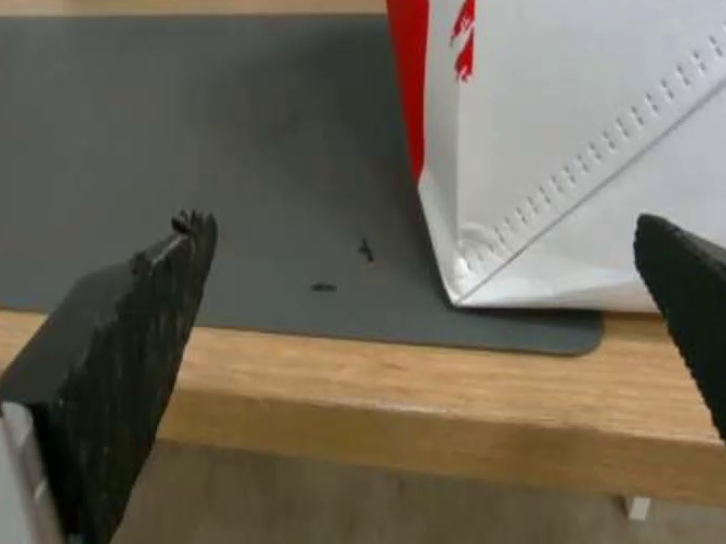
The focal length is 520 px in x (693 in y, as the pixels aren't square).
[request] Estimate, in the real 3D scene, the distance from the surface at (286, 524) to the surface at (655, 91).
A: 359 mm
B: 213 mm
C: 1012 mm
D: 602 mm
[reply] C
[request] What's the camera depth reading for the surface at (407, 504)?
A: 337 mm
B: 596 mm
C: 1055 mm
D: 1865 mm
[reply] C
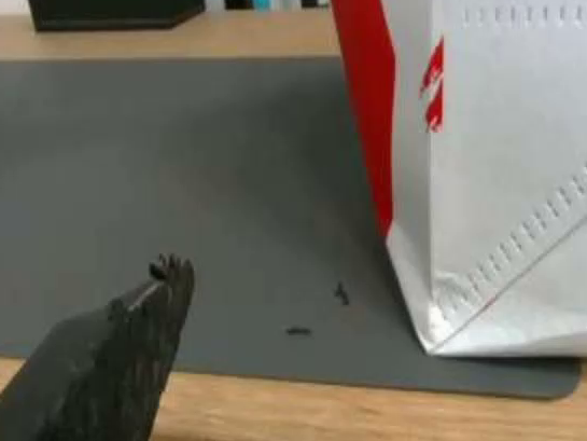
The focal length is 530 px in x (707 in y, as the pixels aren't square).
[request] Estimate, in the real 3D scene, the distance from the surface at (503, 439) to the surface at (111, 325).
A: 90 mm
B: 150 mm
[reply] B
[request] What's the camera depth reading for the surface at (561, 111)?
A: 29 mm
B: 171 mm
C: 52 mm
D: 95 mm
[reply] B
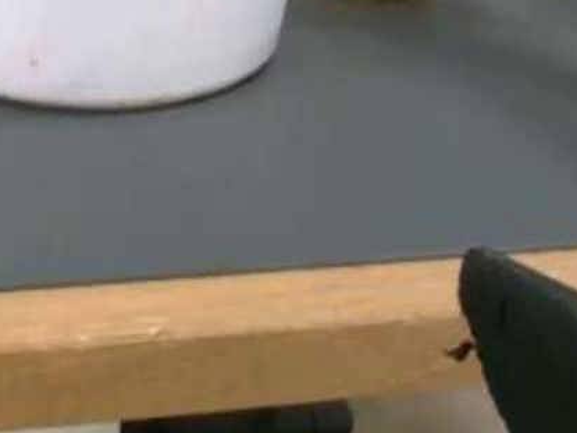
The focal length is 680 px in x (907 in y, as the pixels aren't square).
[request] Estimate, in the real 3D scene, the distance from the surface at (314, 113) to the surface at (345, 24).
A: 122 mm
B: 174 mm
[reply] A
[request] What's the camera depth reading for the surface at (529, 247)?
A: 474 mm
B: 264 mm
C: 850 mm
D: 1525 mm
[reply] B
